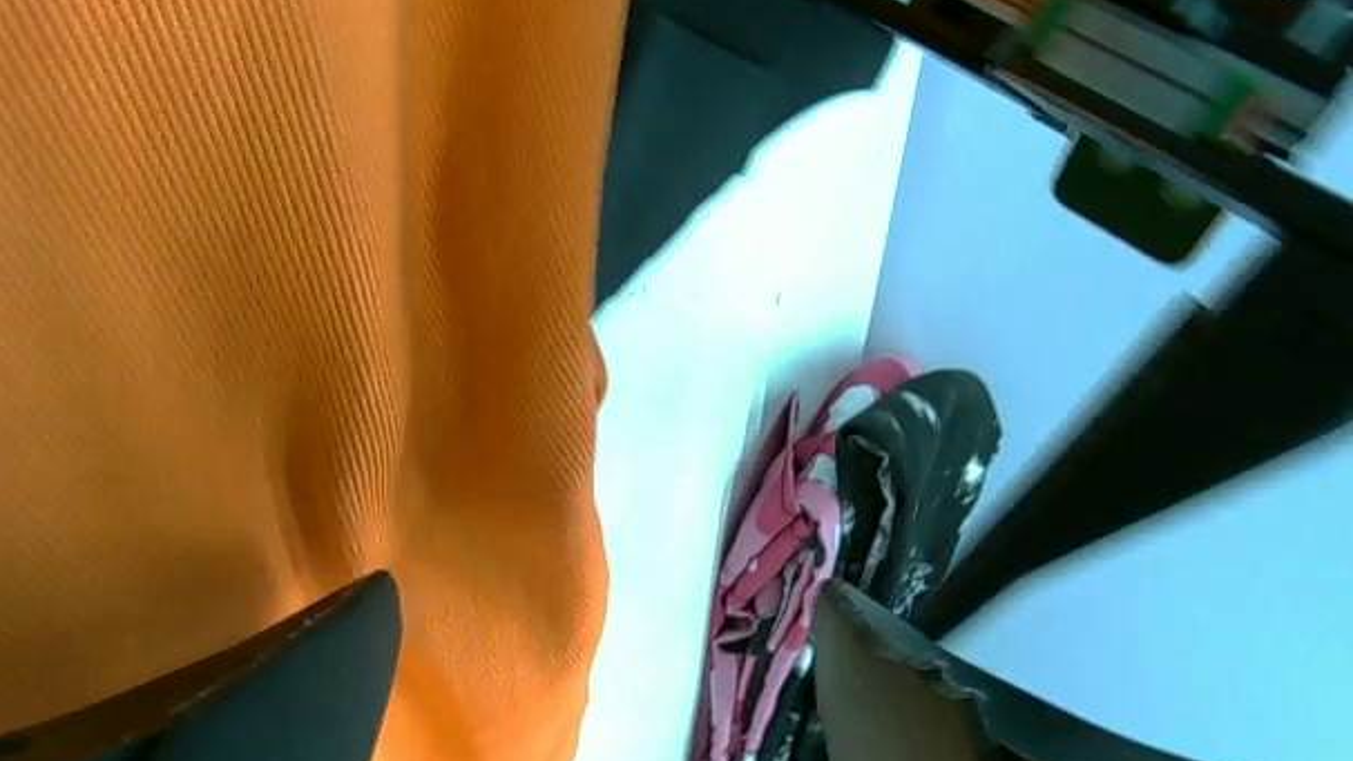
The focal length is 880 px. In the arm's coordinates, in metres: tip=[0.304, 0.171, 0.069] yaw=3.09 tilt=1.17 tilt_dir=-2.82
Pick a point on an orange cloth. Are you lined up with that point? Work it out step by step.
Orange cloth: pixel (264, 208)
Where the gripper would land if lowered straight down: (413, 544)
Gap right in the image ≈ -0.020 m
Gap up in the image ≈ 0.066 m
Image right, in the arm's axes = (cos(yaw), sin(yaw)) = (cos(3.09), sin(3.09)) = (-0.999, 0.052)
Image up, in the arm's axes = (-sin(yaw), cos(yaw)) = (-0.052, -0.999)
Move = gap right × image right + gap up × image up = -0.020 × (-0.999, 0.052) + 0.066 × (-0.052, -0.999) = (0.017, -0.067) m
Goal = tip + move = (0.304, 0.171) + (0.017, -0.067) = (0.321, 0.104) m
Length of the move = √(0.017² + (-0.067)²) = 0.069 m
Lined up (within 0.02 m)? 0.069 ≥ 0.02, so no
